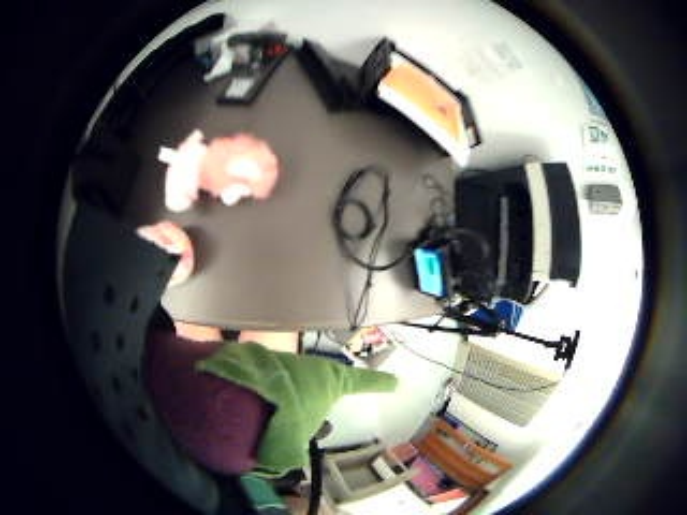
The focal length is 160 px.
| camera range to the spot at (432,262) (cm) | 30 |
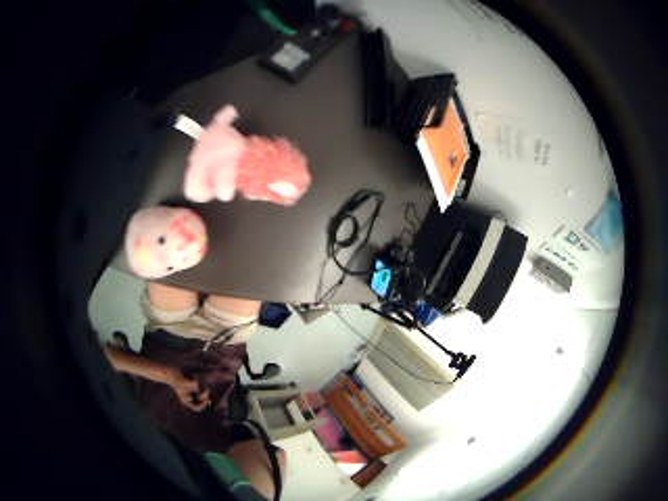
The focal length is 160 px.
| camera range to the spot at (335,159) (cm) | 28 |
